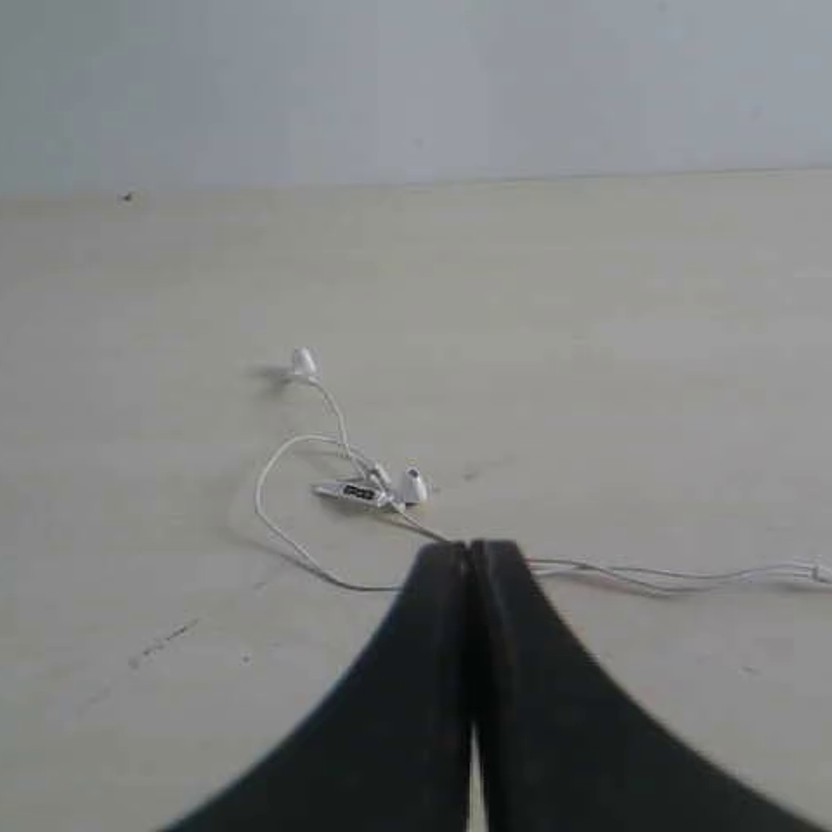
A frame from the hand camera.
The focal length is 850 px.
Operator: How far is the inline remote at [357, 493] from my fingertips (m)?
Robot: about 0.275 meters
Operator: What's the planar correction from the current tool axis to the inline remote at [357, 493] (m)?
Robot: 0.047 meters to the left, 0.115 meters down
